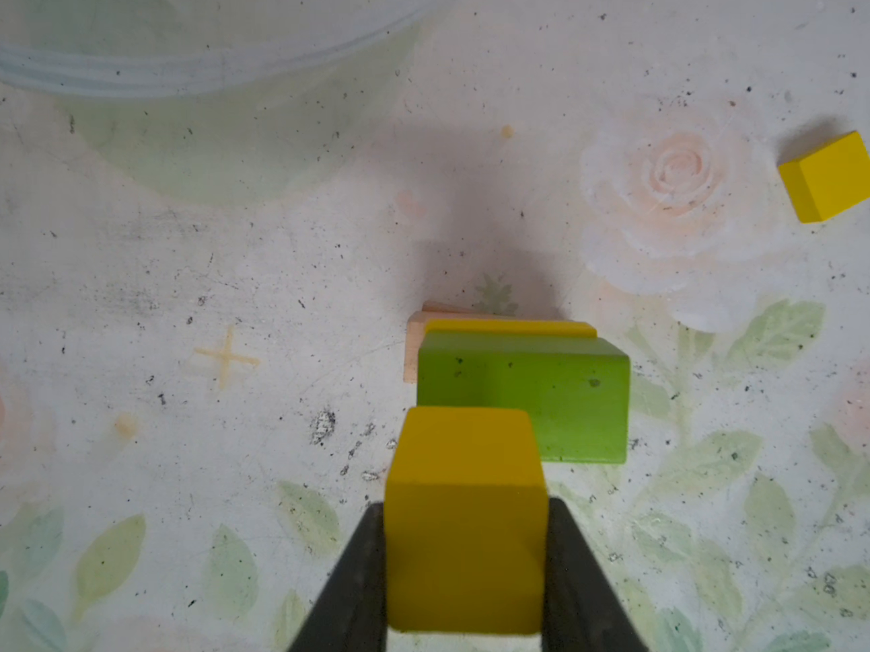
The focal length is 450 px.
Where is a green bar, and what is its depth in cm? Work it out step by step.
Pixel: (560, 378)
Edge pixels: (417, 392), (628, 401)
Size in the image = sqrt((628 - 417)^2 + (401 - 392)^2) = 211 px
Physical size ≈ 5.9 cm
Distance from the camera = focal length * physical size / size in the image = 450 * 5.9 / 211 = 12.6 cm
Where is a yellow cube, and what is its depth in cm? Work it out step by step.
Pixel: (466, 501)
Edge pixels: (384, 517), (547, 522)
Size in the image = sqrt((547 - 384)^2 + (522 - 517)^2) = 163 px
Physical size ≈ 2.9 cm
Distance from the camera = focal length * physical size / size in the image = 450 * 2.9 / 163 = 8.0 cm
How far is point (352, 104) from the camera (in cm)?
22.5
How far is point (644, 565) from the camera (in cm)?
23.9
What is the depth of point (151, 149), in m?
0.227
